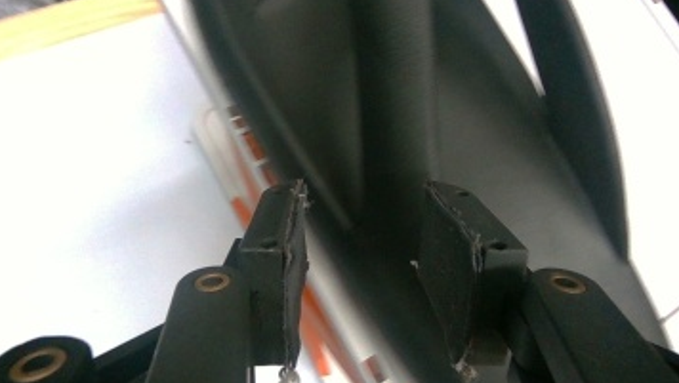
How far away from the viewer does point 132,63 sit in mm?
335

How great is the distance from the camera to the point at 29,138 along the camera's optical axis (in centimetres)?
30.4

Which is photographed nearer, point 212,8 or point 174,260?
point 212,8

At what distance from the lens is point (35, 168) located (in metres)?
0.30

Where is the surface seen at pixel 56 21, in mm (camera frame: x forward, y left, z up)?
(332, 231, 139)

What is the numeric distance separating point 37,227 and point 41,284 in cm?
4.1

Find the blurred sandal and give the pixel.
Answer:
(454, 117)

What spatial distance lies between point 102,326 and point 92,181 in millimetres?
107

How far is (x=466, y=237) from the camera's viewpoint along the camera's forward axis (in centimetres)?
8.0

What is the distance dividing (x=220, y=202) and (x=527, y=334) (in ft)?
0.93

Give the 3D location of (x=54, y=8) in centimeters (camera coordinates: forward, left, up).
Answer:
(33.7, 23.6, 15.2)

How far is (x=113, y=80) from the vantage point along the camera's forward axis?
1.077ft

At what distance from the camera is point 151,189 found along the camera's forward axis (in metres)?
0.31

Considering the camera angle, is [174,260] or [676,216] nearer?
[174,260]

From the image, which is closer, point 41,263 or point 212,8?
point 212,8

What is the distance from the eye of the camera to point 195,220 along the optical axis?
0.32 m

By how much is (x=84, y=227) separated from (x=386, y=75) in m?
0.26

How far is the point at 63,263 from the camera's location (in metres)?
0.29
